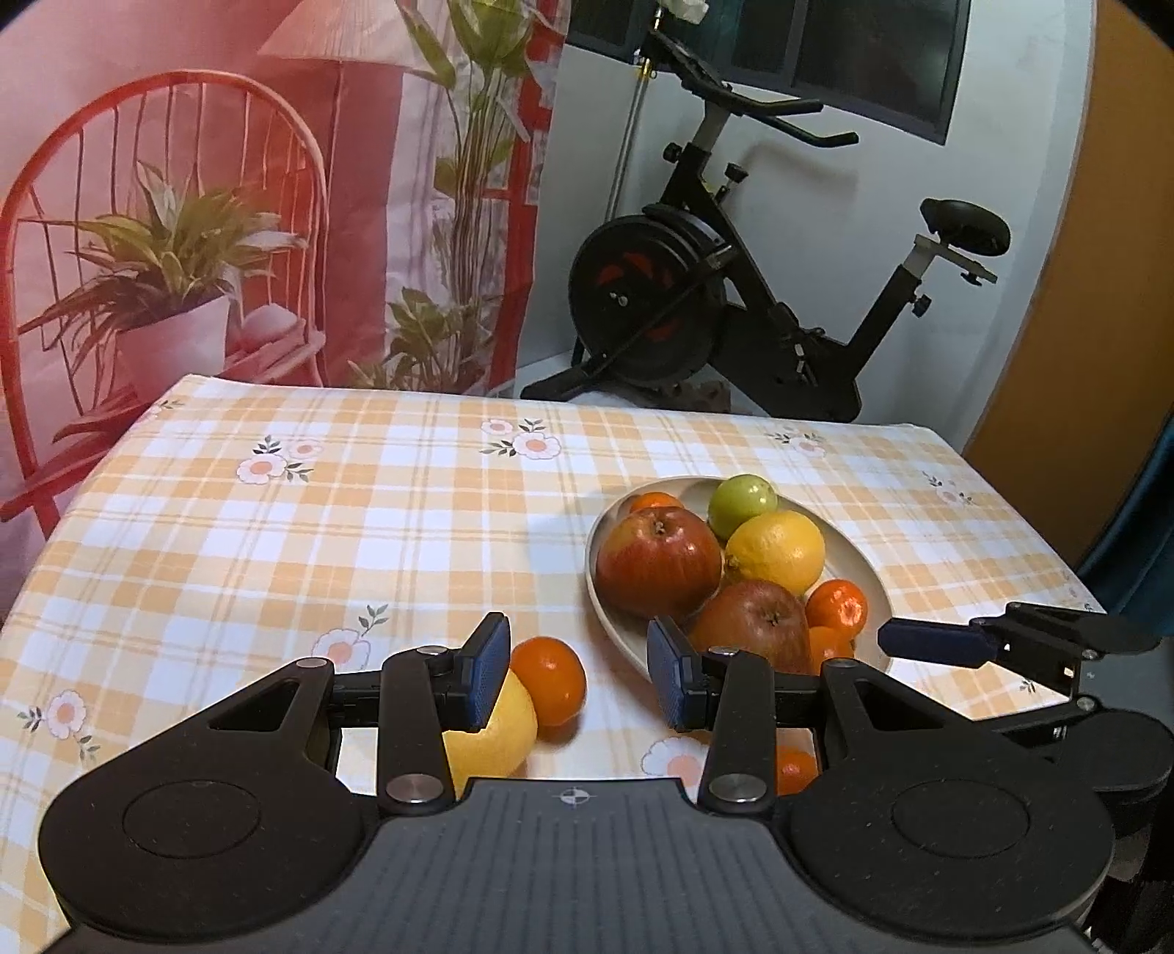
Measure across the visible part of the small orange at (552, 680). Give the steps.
Real span ≈ 4.0 cm
Edges: (532, 638), (571, 718)
Span in pixels = √((571 - 532)² + (718 - 638)²) = 89 px
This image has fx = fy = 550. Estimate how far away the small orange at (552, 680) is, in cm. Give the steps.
Distance from the camera = focal length × real span / span in pixels = 550 × 4.0 / 89 = 24.7 cm
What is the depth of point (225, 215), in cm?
41.9
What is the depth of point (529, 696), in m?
0.215
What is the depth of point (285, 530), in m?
0.310
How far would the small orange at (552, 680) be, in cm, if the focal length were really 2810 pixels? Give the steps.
Distance from the camera = focal length × real span / span in pixels = 2810 × 4.0 / 89 = 126.3 cm
